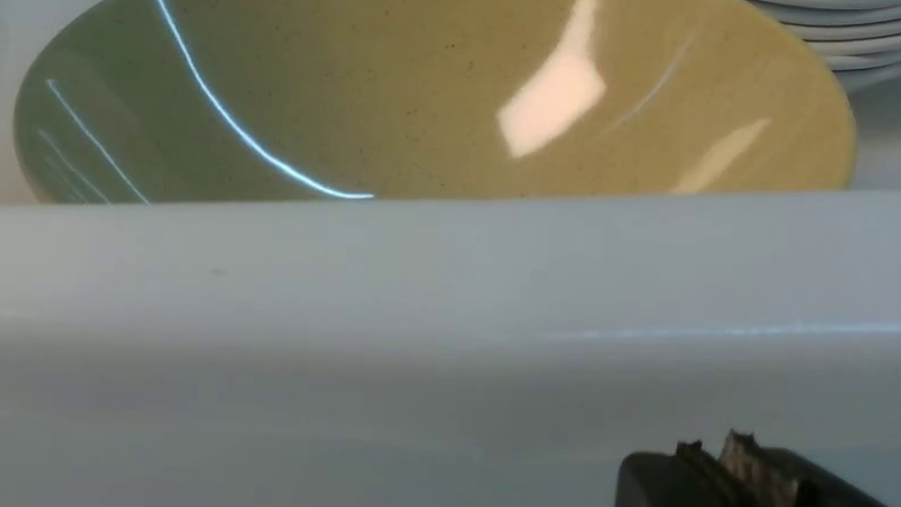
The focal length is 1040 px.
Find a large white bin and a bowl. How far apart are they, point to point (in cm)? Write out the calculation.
Large white bin: pixel (235, 430), depth ≈ 12.6 cm
Bowl: pixel (393, 66), depth ≈ 35.7 cm
Difference across the image ≈ 9.7 cm
Depth difference = 35.7 − 12.6 = 23.1 cm
Distance = √(difference across the image² + depth difference²) = √(9.7² + 23.1²) = 25.1 cm
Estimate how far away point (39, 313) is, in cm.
12.3
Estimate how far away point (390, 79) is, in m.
0.357
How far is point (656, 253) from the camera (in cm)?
12.7
